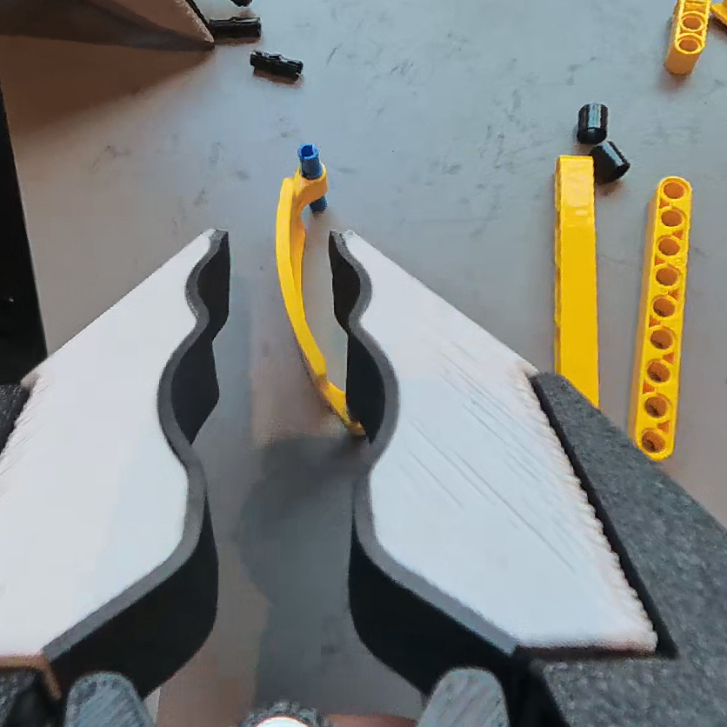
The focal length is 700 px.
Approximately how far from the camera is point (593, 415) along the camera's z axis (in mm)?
95

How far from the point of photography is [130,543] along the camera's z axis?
7.2 centimetres

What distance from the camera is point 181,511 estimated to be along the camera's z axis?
0.08 m

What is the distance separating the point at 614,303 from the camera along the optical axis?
177 mm

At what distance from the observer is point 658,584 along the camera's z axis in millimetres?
75

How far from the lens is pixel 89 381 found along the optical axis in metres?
0.09

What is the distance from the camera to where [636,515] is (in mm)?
82

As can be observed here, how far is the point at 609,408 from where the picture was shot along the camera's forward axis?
168 mm
